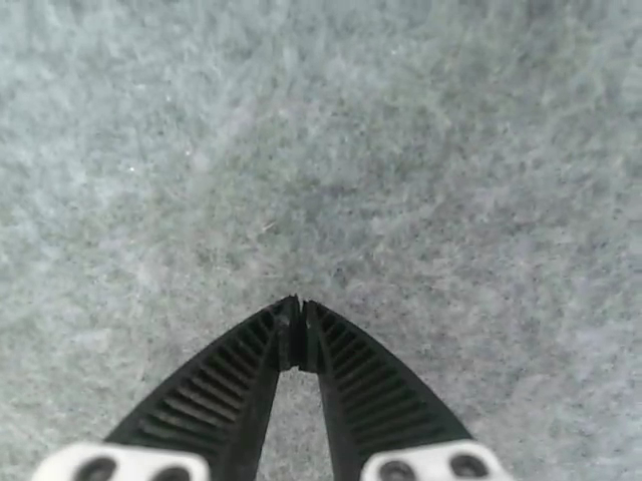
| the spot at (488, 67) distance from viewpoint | 115 millimetres |
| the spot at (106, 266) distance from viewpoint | 123 millimetres |
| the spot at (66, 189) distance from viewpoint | 118 millimetres |
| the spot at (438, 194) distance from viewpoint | 122 millimetres |
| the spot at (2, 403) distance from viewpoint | 133 millimetres |
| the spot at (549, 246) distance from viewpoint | 127 millimetres |
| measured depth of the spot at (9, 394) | 132 millimetres |
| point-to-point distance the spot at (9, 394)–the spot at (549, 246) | 162 millimetres |
